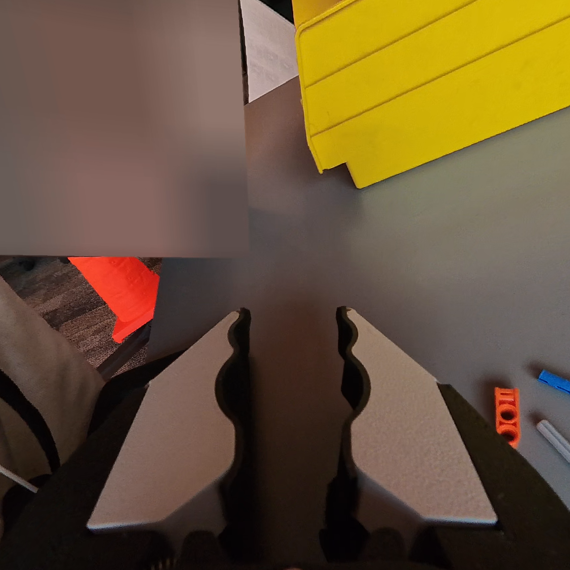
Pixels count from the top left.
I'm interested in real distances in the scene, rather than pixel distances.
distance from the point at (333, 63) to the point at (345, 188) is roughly 8.5 centimeters
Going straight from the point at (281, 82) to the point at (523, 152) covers 131.2 centimeters.
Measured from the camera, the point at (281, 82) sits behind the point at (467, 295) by 120.4 centimeters.
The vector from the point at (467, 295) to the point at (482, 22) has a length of 12.9 centimeters.
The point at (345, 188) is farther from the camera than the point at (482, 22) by 8.1 centimeters.
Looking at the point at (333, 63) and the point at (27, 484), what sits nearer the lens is the point at (27, 484).
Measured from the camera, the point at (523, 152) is 21.8 centimeters away.
